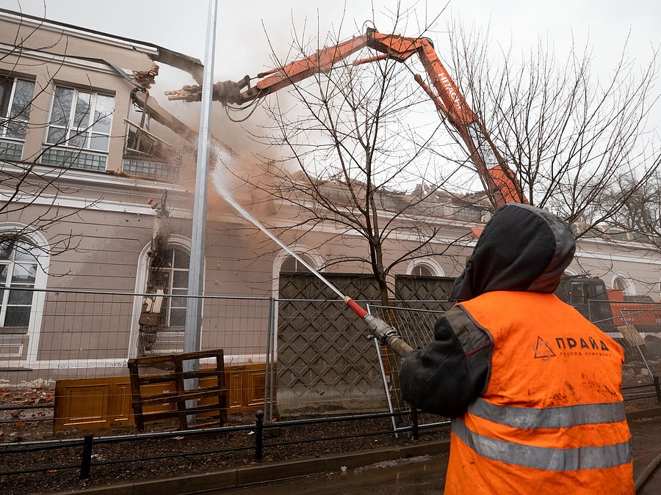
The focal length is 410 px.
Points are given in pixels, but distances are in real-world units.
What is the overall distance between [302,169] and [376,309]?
8.91 ft

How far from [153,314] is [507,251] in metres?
10.4

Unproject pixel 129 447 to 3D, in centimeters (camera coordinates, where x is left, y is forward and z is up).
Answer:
(265, 551, -265)

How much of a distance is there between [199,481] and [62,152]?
34.5 ft

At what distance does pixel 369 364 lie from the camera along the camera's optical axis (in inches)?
300

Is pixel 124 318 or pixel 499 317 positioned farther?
pixel 124 318

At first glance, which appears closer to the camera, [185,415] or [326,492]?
[326,492]

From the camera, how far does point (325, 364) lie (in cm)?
730

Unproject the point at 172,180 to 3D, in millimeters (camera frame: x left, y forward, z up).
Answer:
(4712, 12477, 2030)

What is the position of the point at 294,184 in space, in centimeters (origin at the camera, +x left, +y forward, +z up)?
(64, 740, 114)

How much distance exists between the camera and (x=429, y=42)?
912 cm

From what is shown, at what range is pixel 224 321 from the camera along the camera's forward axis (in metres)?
8.88

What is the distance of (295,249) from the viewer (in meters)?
13.4

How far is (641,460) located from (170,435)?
582 cm

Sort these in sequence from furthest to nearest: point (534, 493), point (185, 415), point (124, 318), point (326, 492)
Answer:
point (124, 318) > point (185, 415) > point (326, 492) > point (534, 493)

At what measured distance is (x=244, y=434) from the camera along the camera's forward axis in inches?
236

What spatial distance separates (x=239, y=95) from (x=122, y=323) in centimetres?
679

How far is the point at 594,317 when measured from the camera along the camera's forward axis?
11289 mm

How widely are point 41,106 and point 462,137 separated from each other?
1163cm

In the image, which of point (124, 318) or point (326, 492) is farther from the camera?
point (124, 318)

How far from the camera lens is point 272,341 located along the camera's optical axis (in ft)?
21.2

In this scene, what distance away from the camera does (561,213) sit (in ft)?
29.1

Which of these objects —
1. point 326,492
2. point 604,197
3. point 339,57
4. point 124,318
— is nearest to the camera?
point 326,492
